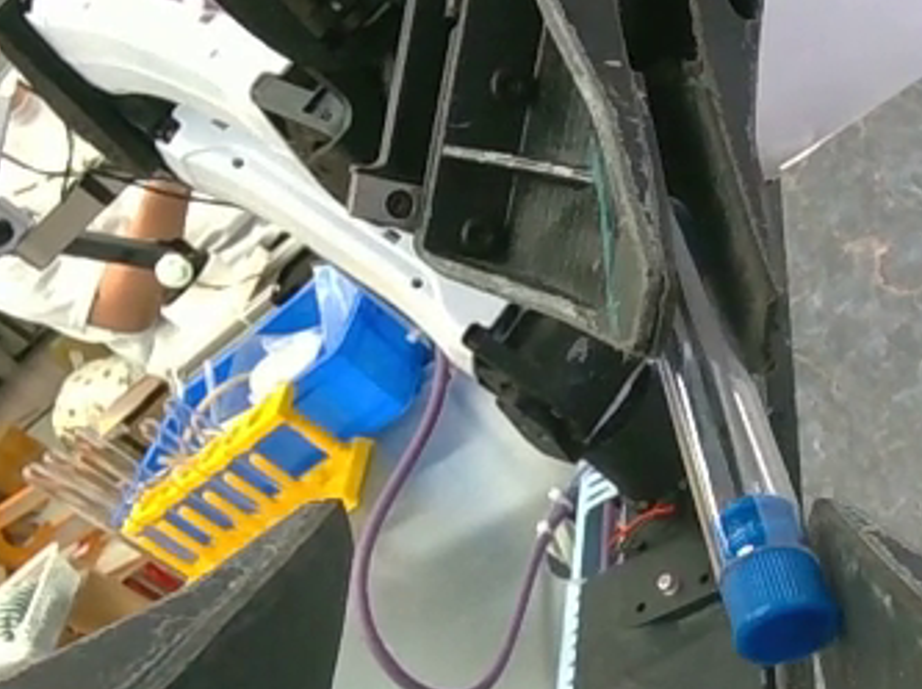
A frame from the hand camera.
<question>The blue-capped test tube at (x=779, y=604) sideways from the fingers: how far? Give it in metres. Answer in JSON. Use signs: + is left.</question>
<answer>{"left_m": -0.023}</answer>
